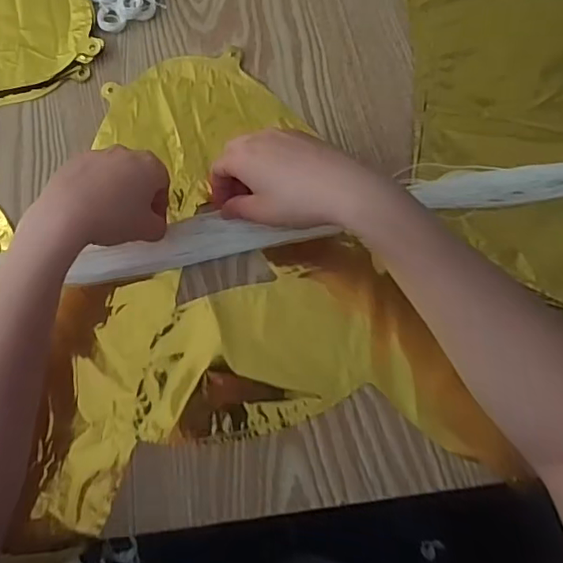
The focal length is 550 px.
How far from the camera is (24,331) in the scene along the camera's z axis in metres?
0.299

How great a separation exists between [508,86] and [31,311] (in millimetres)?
398

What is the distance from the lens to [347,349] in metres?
0.422

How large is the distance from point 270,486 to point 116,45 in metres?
0.350

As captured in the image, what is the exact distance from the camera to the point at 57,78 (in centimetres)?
40.6

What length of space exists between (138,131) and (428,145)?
0.231 metres

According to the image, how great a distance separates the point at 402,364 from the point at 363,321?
0.038 meters

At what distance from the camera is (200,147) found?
16.59 inches

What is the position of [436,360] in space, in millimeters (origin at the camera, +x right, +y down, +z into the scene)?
(100, 46, 433)

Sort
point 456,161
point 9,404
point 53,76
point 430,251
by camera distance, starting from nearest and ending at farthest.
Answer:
point 9,404, point 430,251, point 53,76, point 456,161

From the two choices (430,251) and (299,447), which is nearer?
(430,251)

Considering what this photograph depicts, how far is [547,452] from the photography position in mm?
379

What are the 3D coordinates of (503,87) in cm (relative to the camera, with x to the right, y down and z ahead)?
(17.3, -16.0, 45.8)

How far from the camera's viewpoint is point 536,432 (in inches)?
14.95

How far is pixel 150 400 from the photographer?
39.4 cm

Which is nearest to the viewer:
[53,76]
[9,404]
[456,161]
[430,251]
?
[9,404]

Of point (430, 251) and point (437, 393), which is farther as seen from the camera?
point (437, 393)

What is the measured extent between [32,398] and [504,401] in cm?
27.9

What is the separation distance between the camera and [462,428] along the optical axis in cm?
43.2

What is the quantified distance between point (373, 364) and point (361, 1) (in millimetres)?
300

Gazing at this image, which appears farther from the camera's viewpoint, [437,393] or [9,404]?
[437,393]

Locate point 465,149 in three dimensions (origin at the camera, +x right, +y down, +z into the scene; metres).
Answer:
(0.140, -0.109, 0.455)

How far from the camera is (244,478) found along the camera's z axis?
0.399m
